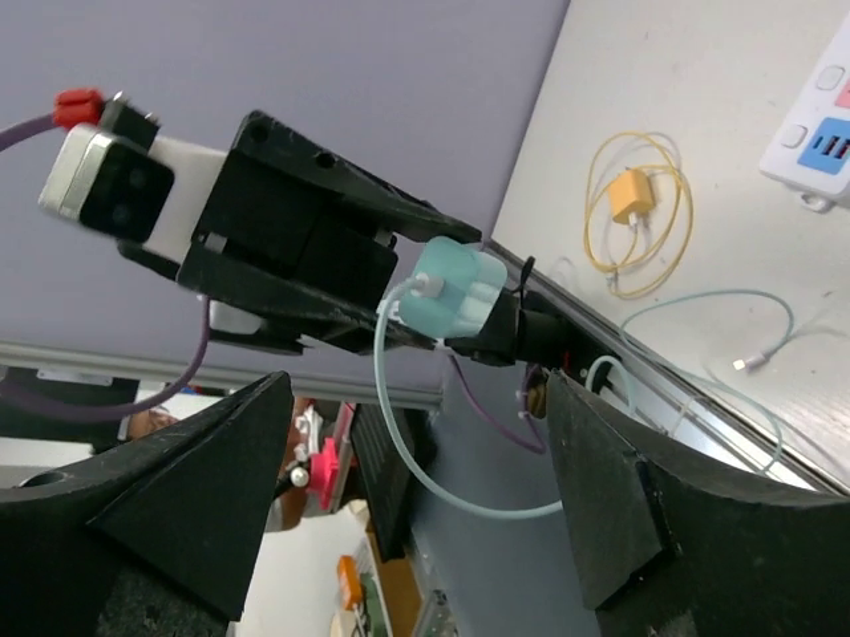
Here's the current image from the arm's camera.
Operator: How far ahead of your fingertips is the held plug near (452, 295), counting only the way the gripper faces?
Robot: ~0.062 m
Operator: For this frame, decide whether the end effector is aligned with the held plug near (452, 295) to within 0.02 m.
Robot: no
